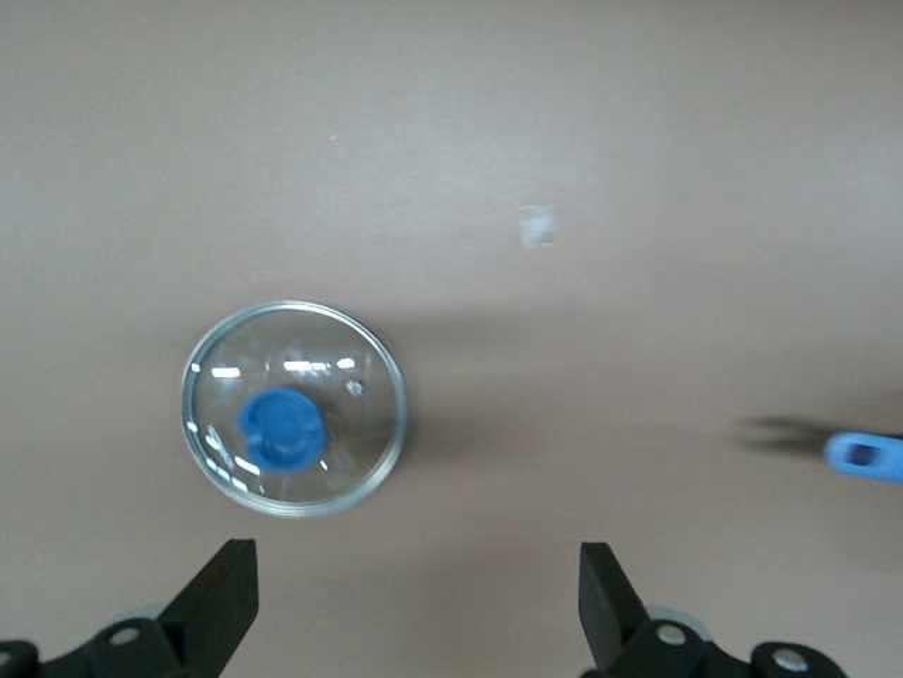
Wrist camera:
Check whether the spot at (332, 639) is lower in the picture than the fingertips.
yes
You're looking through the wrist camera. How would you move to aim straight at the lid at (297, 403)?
left: 0.102 metres and up: 0.002 metres
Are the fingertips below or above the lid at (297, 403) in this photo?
below
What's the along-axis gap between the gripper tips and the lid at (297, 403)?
0.223 metres
